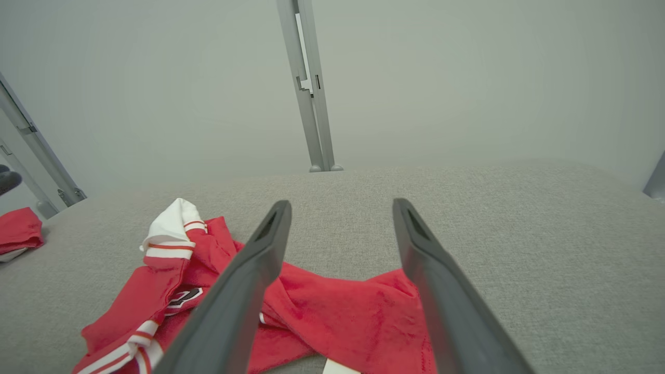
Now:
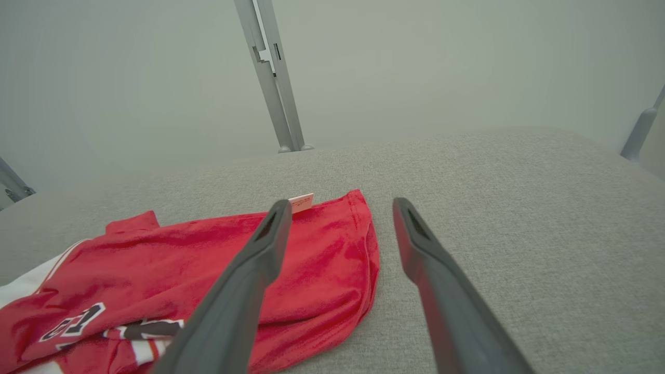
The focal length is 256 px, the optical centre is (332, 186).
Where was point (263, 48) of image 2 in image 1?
[305, 78]
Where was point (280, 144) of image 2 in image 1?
[312, 163]
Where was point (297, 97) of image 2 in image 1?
[332, 121]
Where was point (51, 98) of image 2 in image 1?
[112, 112]
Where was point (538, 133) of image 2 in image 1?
[559, 166]
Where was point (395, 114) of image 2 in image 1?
[421, 140]
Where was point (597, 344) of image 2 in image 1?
[605, 347]
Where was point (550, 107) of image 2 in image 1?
[573, 140]
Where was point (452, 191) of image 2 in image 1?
[479, 214]
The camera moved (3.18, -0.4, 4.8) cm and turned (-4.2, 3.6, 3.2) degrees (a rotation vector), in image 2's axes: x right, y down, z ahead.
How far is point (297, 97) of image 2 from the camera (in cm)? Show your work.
In image 1: (332, 121)
Lens distortion: small
Corrected for the turn = (332, 121) rotated by (4.2, -3.6, -3.2) degrees = (311, 101)
Parallax in x = 311 − 297 = 14 px
Pixels from centre = 311 − 332 = -21 px
Depth = (focal length × move right − pixels from centre × move ahead) ÷ parallax = (256 × 3.18 − (-21) × 4.8) ÷ 14 = (814.08 − (-100.8)) ÷ 14 = 914.88 ÷ 14 = 65.3 cm
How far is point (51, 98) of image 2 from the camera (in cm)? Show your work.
In image 1: (112, 112)
Lens distortion: too large to triangulate
Estimated depth ≈ 69.0 cm
